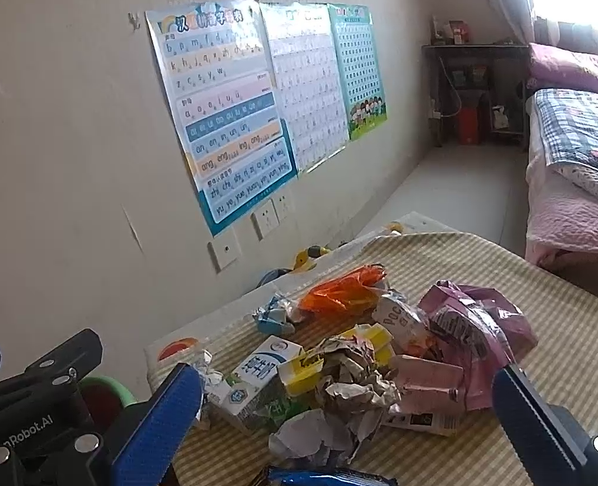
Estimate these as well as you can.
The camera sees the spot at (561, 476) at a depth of 0.05 m.
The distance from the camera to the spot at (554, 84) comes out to 1.61 m.
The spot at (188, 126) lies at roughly 0.81 m from the camera.
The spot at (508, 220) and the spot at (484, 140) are 1.17 m apart.
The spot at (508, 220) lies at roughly 1.42 m from the camera.
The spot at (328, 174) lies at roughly 1.33 m from the camera.
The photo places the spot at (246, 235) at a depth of 1.02 m.
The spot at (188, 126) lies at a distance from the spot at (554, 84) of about 2.05 m.
